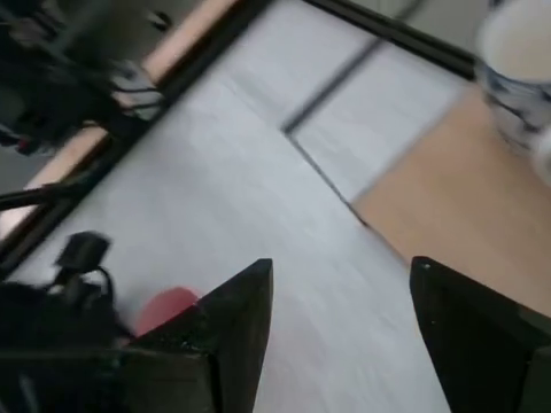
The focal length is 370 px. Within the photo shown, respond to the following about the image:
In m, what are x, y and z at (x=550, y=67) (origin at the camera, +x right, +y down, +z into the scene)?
(0.167, -0.085, 0.211)

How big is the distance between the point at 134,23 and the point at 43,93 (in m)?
2.590

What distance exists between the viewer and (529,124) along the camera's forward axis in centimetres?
24.7

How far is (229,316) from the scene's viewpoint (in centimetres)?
6.9

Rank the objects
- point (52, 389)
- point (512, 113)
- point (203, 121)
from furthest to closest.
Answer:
1. point (203, 121)
2. point (512, 113)
3. point (52, 389)

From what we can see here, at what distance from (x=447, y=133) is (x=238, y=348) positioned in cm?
33.2

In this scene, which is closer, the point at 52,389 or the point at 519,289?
the point at 52,389

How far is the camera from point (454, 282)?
82mm

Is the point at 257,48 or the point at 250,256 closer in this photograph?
the point at 250,256

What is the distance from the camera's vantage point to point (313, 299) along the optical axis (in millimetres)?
393

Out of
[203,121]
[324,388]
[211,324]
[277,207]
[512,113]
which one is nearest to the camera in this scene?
[211,324]

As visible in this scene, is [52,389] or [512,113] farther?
[512,113]

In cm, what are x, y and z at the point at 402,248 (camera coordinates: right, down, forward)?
(11.1, 3.7, 31.7)

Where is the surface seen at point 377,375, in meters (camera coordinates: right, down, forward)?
(0.094, 0.156, 0.332)

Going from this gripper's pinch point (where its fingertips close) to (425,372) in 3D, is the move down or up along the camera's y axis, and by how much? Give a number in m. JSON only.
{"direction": "down", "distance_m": 0.126}

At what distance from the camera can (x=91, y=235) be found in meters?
0.318

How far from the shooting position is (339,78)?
0.498 m

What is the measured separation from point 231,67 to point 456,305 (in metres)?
0.617

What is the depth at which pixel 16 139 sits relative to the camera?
2531mm

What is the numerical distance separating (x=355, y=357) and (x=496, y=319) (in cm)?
31.2

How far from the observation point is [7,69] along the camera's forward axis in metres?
0.490

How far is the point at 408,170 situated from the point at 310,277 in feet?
0.506

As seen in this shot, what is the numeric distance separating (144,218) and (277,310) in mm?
282

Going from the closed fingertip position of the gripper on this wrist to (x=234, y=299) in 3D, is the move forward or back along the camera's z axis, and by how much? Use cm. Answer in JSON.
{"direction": "back", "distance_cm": 3.1}

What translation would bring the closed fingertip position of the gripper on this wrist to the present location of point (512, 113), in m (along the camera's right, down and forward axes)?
(0.146, -0.084, 0.137)

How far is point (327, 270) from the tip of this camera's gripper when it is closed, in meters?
0.296

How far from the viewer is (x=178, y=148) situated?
60.9cm
